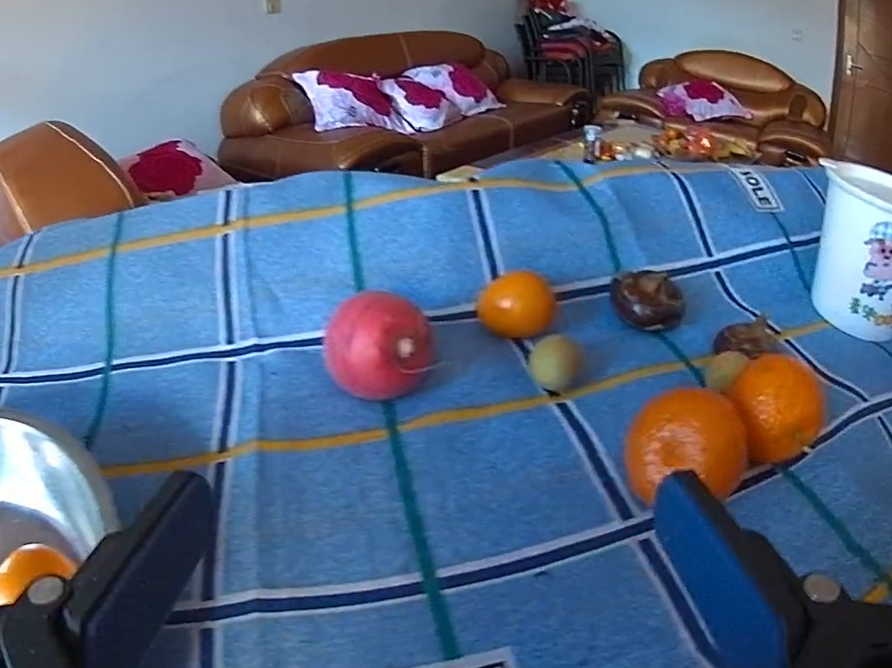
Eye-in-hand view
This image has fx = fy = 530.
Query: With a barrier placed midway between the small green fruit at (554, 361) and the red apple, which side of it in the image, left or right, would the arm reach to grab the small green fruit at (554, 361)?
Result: right
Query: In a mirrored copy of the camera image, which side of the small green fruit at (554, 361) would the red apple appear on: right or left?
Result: right
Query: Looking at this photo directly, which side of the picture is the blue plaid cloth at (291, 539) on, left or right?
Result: left
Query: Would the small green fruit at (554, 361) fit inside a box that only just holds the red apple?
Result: yes
